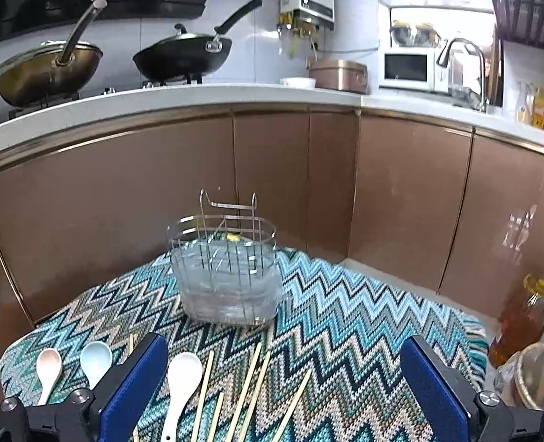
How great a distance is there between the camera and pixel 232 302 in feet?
1.196

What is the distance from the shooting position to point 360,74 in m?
1.356

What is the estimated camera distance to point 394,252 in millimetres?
1120

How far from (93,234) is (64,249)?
0.067 metres

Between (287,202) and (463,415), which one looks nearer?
(463,415)

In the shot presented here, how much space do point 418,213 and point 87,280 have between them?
41.94 inches

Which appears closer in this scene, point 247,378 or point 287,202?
point 247,378

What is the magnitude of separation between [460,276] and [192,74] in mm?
1170

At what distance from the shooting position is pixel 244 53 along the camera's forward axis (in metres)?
1.260

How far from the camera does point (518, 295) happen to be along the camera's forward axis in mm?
703

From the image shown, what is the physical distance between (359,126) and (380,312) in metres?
0.866

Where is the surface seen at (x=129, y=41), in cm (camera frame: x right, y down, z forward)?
(-55.2, -71.6, 86.4)

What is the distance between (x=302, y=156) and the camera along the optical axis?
88.1 centimetres

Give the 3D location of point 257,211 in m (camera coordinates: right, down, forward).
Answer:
(-0.040, -0.028, 0.805)

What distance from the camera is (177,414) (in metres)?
0.239

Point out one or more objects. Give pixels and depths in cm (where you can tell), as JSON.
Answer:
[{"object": "white spoon", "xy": [180, 397], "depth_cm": 26.3}, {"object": "wire utensil holder", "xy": [227, 273]}, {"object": "zigzag cloth", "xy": [348, 357], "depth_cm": 32.1}]

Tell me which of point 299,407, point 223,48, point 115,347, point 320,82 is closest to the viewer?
point 299,407

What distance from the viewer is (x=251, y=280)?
1.155 ft
